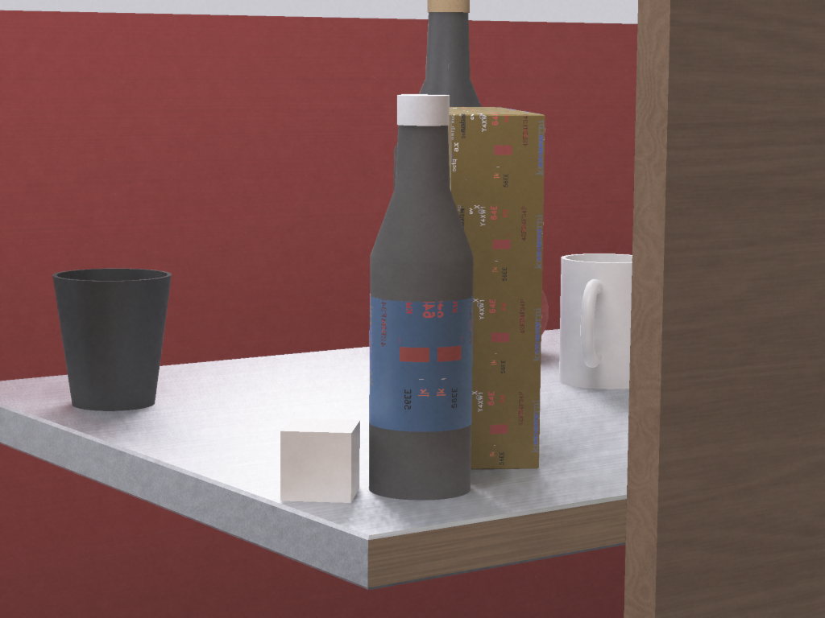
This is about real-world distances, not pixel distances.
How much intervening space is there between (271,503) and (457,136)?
0.816ft

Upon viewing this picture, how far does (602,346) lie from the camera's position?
1.53 metres

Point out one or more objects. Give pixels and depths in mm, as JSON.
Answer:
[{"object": "cube", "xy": [320, 460], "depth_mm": 1134}, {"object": "mug", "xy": [595, 320], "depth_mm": 1526}]

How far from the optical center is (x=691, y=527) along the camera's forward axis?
866 mm

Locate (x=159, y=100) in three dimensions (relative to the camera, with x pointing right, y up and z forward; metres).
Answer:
(-0.235, 0.194, 1.858)

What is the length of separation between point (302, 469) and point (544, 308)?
0.59 metres

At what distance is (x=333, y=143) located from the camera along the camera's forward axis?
197.4cm

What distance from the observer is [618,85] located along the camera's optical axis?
7.151 feet

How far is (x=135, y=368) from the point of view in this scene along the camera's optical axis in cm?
141.8

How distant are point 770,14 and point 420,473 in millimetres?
389

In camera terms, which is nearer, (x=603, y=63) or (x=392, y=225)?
(x=392, y=225)

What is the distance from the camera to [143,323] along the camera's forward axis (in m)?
1.41

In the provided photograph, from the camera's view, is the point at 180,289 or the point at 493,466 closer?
the point at 493,466

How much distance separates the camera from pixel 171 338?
1.89 m

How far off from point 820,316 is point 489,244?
345 mm

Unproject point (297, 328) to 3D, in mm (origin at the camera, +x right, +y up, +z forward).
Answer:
(-114, -20, 1973)

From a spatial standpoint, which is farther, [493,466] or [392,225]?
[493,466]

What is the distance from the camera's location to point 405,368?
113.6 centimetres
